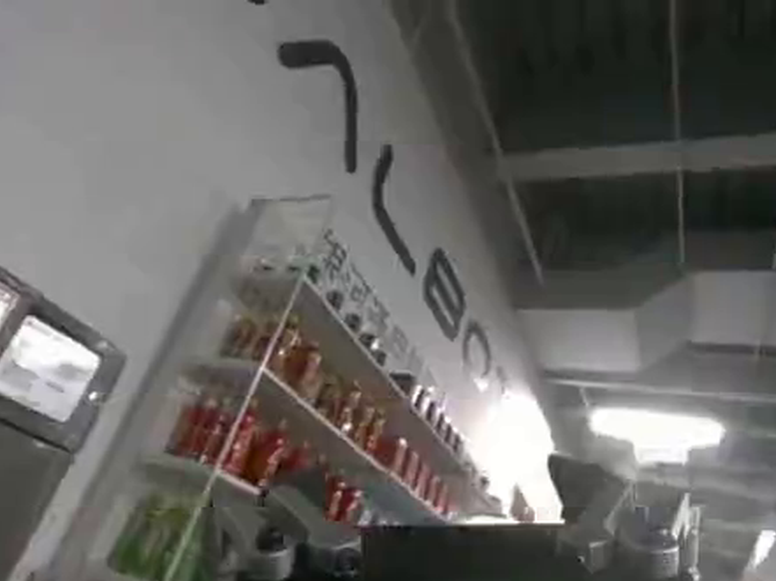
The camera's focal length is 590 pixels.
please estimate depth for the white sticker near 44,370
25.3 inches

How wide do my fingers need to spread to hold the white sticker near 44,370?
3.9 inches

